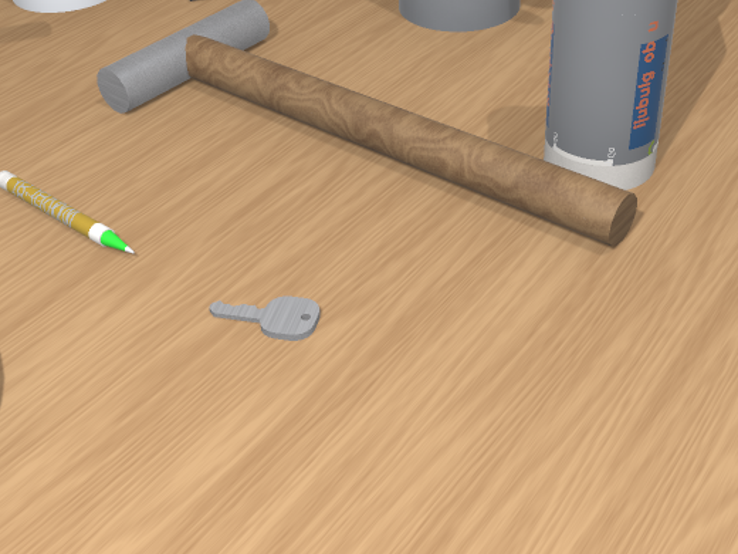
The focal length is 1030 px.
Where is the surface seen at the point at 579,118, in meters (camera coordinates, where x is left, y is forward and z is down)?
(-0.096, 0.468, -0.072)

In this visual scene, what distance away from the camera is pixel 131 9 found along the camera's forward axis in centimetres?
67.8

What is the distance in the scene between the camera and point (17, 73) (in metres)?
0.614

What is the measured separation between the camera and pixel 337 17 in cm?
65.3

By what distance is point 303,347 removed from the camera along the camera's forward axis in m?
0.415

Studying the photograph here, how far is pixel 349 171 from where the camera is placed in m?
0.513

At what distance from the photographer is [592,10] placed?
433 millimetres

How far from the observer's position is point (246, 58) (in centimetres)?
55.8

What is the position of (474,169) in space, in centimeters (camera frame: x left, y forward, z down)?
(-4.9, 47.5, -5.0)

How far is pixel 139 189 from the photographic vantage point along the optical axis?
1.670 feet

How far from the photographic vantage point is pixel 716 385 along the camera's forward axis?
38.7 cm

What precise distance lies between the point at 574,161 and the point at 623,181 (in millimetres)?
25

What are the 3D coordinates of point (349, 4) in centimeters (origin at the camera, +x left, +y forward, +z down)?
(1.3, 66.7, -17.8)
